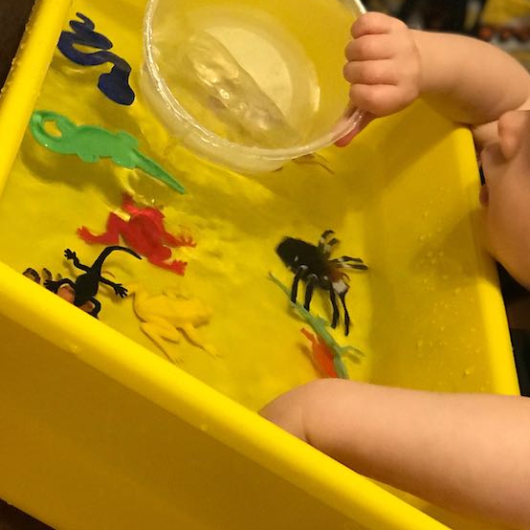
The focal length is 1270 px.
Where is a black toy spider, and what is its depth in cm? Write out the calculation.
Position in the image: (320, 271)
Endpoints: (292, 237), (348, 334)
Span in pixels = √((348 - 292)² + (334 - 237)²) = 112 px
True span ≈ 5.9 cm
Distance from the camera = focal length × true span / span in pixels = 1270 × 5.9 / 112 = 66.9 cm
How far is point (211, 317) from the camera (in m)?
0.628
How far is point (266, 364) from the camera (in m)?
0.626
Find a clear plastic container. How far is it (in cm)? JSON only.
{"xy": [250, 52], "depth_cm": 70.1}
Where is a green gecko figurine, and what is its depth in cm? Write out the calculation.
Position in the image: (96, 144)
Endpoints: (31, 120), (184, 188)
Span in pixels = √((184 - 31)² + (188 - 120)²) = 167 px
True span ≈ 8.4 cm
Distance from the camera = focal length × true span / span in pixels = 1270 × 8.4 / 167 = 63.9 cm
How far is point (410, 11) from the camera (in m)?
0.859
